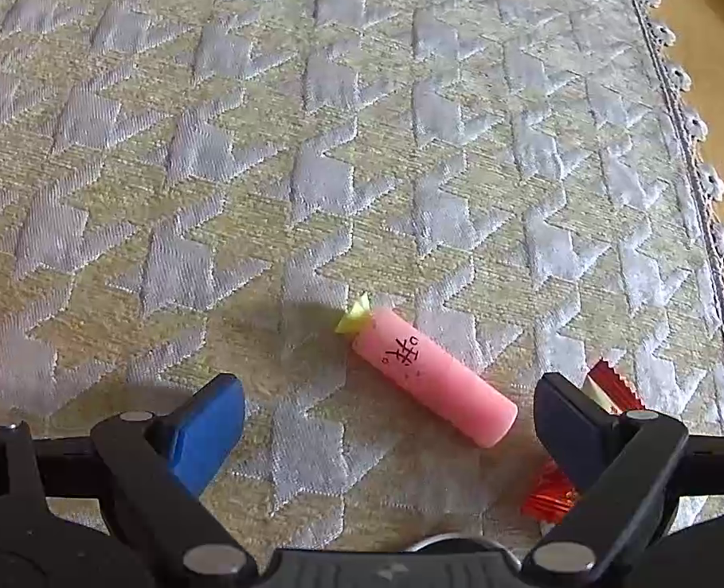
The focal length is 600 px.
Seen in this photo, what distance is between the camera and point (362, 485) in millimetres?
170

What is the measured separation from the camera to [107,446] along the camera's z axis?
0.091 metres

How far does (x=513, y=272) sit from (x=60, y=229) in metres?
0.155

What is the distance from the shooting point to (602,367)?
0.616 feet

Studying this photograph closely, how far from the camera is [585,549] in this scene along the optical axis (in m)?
0.063

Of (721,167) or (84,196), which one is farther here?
(721,167)

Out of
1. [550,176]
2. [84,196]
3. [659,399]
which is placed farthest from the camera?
[550,176]

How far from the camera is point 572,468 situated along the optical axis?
0.388 feet

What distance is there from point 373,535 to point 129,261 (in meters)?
0.111

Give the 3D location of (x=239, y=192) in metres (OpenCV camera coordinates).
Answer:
(-0.041, -0.033, 0.194)

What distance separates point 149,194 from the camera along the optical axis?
18.5 cm

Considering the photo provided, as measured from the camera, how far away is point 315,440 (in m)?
0.171

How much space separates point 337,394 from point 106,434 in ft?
0.296

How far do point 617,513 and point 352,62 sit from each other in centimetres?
20.2

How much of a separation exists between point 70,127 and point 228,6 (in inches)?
3.34

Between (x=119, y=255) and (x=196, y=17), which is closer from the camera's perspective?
(x=119, y=255)

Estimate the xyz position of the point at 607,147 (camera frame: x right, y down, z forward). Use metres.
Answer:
(0.110, -0.065, 0.246)

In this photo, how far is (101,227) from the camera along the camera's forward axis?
178 millimetres

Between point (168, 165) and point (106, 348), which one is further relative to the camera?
point (168, 165)

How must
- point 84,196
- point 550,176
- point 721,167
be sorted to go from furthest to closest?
point 721,167 → point 550,176 → point 84,196

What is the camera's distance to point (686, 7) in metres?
0.321

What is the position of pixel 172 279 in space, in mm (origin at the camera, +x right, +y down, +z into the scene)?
(-58, -4, 178)

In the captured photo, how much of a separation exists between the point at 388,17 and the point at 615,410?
7.29 inches
